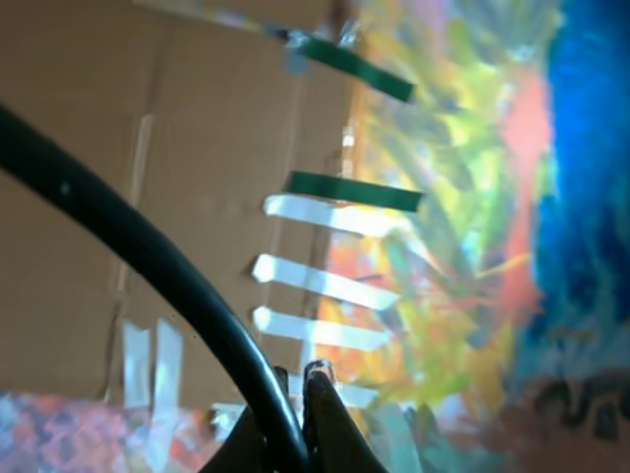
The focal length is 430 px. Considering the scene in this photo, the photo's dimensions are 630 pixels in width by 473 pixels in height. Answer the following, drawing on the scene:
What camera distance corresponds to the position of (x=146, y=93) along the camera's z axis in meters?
0.853

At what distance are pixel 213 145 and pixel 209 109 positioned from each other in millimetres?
73

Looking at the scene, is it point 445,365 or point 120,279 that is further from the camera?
point 445,365

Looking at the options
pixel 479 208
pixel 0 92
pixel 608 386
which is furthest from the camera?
pixel 608 386

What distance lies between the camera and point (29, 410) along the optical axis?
84.5cm

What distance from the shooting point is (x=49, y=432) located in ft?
2.806

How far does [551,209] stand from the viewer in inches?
40.94

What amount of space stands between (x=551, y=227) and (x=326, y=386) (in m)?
1.118

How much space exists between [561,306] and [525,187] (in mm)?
310

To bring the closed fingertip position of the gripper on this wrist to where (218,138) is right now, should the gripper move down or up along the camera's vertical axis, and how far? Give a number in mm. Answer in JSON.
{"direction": "up", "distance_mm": 238}

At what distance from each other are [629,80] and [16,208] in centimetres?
139.9

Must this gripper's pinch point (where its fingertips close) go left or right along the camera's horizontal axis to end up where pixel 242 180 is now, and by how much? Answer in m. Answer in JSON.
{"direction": "left", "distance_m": 0.151}

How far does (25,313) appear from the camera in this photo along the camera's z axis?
2.717 feet

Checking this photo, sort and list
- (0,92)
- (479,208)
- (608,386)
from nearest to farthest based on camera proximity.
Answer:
(0,92), (479,208), (608,386)

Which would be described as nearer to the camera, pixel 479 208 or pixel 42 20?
pixel 42 20

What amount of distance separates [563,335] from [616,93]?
0.599m

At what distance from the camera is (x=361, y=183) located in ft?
3.118

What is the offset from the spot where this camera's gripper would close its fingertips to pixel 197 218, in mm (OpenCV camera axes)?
(-243, -71, 792)

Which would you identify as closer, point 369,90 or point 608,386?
point 369,90

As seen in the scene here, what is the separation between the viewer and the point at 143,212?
2.836 ft

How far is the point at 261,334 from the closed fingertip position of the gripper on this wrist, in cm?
85.8

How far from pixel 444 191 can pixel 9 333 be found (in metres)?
0.968

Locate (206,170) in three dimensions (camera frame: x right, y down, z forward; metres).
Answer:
(-0.227, -0.138, 0.885)

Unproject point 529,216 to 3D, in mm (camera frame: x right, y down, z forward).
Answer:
(513, -49, 1033)

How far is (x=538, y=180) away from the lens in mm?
1030

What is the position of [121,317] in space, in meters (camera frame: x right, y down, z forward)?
(-0.401, 0.167, 0.867)

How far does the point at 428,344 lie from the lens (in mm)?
1004
